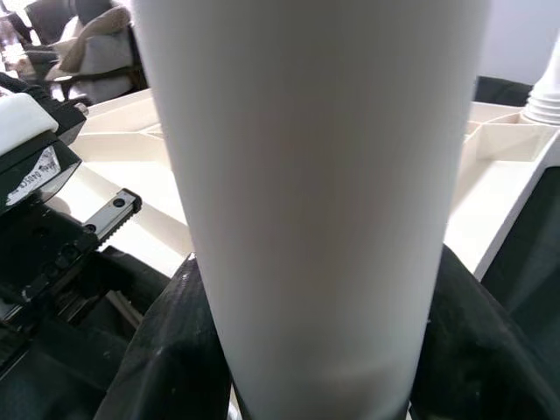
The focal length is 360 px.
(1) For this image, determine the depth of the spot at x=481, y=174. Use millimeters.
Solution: 317 mm
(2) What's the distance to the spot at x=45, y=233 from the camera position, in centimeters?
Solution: 14.5 cm
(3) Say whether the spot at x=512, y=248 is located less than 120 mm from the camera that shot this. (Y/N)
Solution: N
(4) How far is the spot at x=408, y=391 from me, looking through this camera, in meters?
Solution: 0.062 m
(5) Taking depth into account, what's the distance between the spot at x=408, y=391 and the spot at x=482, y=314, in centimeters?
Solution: 1.9 cm
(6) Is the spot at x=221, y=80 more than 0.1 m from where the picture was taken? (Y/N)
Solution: N
